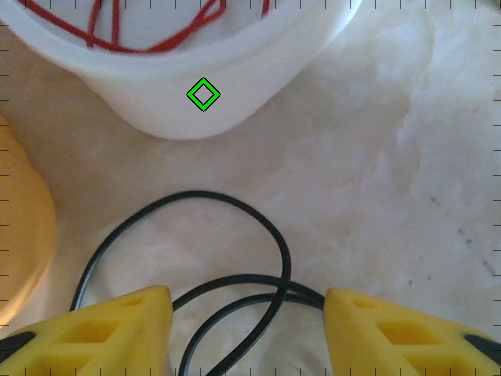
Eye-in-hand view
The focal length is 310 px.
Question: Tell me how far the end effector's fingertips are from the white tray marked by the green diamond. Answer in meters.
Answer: About 0.065 m from the white tray marked by the green diamond.

